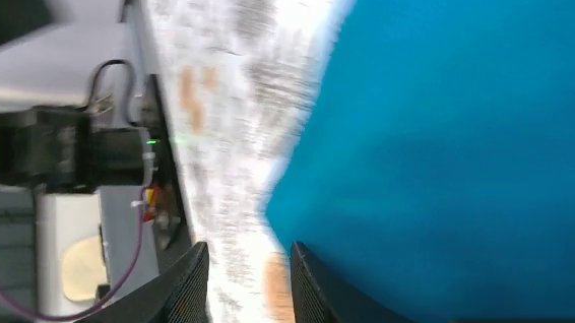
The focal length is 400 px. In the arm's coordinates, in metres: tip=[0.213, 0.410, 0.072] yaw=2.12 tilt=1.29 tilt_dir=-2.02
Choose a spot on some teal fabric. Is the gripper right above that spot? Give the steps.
Teal fabric: at (429, 181)
Going straight down, the gripper lands at: (349, 246)
Offset right in the image ≈ 0.063 m
Offset up in the image ≈ 0.020 m
Image right, in the arm's axes = (cos(yaw), sin(yaw)) = (cos(2.12), sin(2.12)) = (-0.522, 0.853)
Image up, in the arm's axes = (-sin(yaw), cos(yaw)) = (-0.853, -0.522)
Move = offset right · image right + offset up · image up = 0.063 · (-0.522, 0.853) + 0.020 · (-0.853, -0.522) = (-0.050, 0.043) m
Target = tip + move = (0.213, 0.410) + (-0.050, 0.043) = (0.163, 0.453) m
Distance to move = √((-0.050)² + 0.043²) = 0.066 m
Lined up (within 0.02 m)? 0.066 ≥ 0.02, so no
